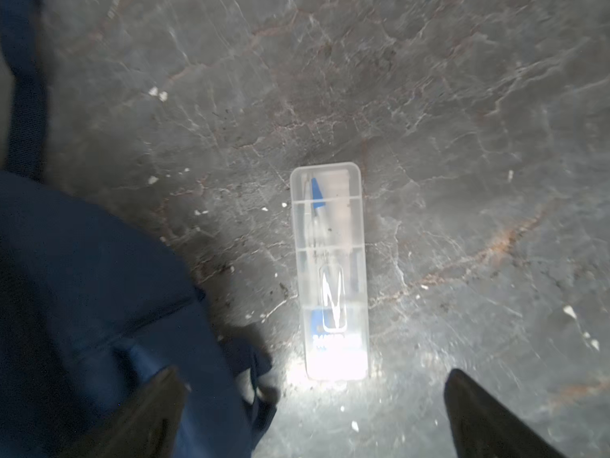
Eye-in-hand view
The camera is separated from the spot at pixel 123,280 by 138 millimeters.
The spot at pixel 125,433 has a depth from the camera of 69 millimeters.
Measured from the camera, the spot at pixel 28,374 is 104 millimeters away.
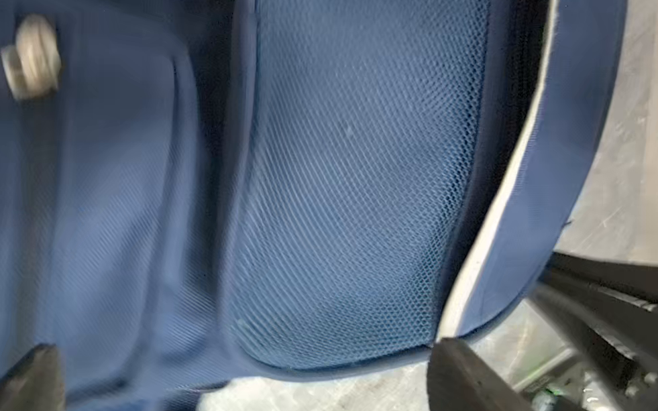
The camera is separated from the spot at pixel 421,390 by 439 millimeters.
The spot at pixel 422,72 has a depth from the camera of 171 millimeters.
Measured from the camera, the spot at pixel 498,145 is 195 millimeters away.
